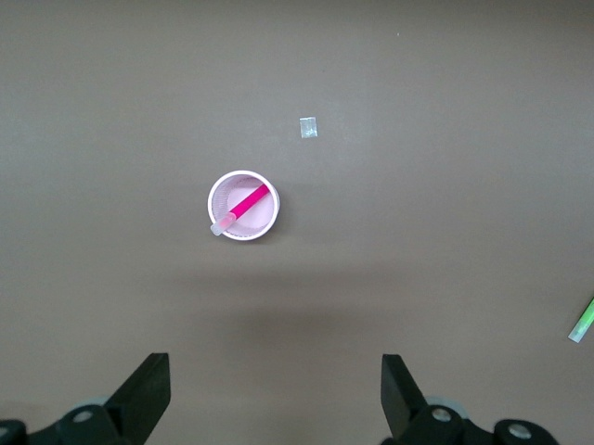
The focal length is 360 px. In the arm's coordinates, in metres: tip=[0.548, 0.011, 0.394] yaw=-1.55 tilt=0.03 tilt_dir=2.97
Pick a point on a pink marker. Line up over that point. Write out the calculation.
Pink marker: at (229, 220)
Spot straight below the gripper: (295, 236)
Offset right in the image ~ -0.081 m
Offset up in the image ~ 0.037 m
Image right, in the arm's axes = (cos(yaw), sin(yaw)) = (cos(-1.55), sin(-1.55)) = (0.021, -1.000)
Image up, in the arm's axes = (-sin(yaw), cos(yaw)) = (1.000, 0.021)
Move = offset right * image right + offset up * image up = -0.081 * (0.021, -1.000) + 0.037 * (1.000, 0.021) = (0.035, 0.082) m
Goal = tip + move = (0.548, 0.011) + (0.035, 0.082) = (0.583, 0.093) m
Distance to move = sqrt(0.035**2 + 0.082**2) = 0.089 m
Lined up already (within 0.02 m)? 0.089 >= 0.02, so no
